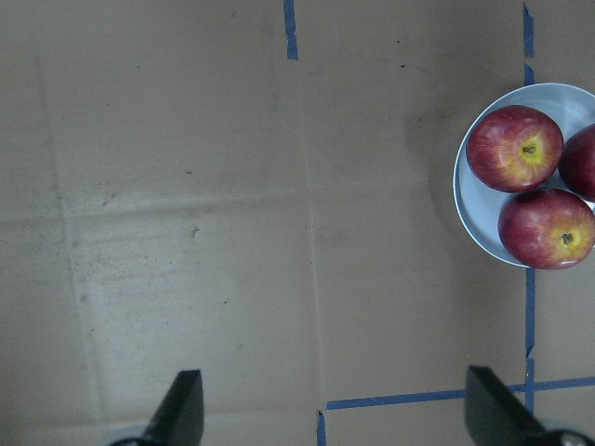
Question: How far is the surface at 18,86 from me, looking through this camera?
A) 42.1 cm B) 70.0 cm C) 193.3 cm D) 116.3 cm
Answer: A)

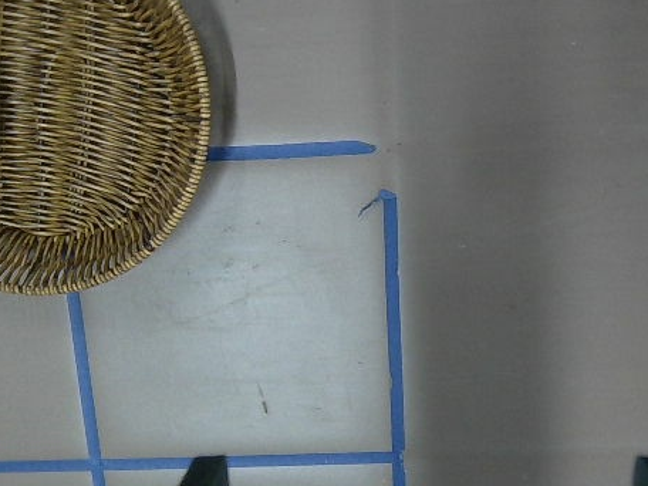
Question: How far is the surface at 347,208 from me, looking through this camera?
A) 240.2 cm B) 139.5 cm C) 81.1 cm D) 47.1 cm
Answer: D)

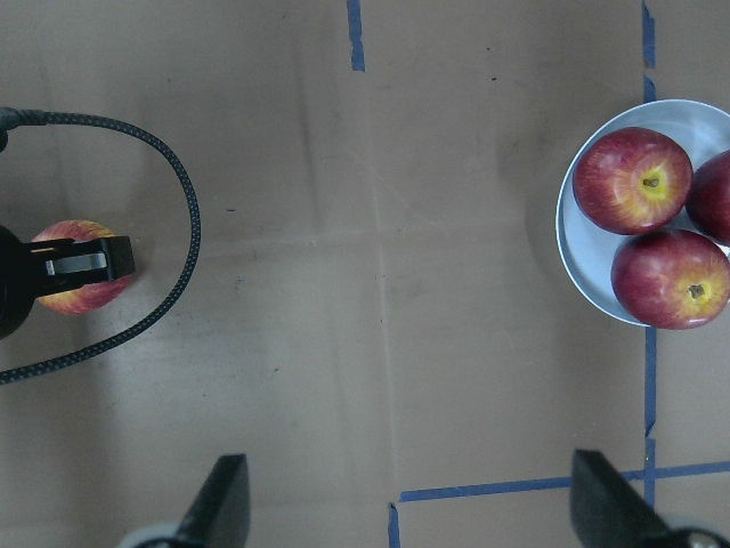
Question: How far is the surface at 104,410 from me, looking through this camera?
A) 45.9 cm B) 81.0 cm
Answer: A)

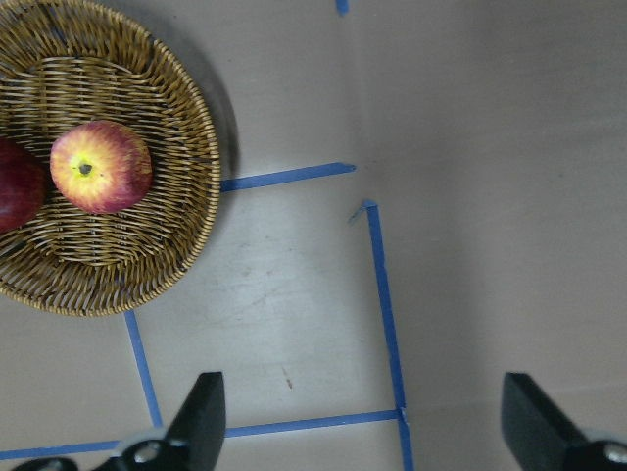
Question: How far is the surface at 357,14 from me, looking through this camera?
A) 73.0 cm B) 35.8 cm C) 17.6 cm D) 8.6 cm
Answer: B)

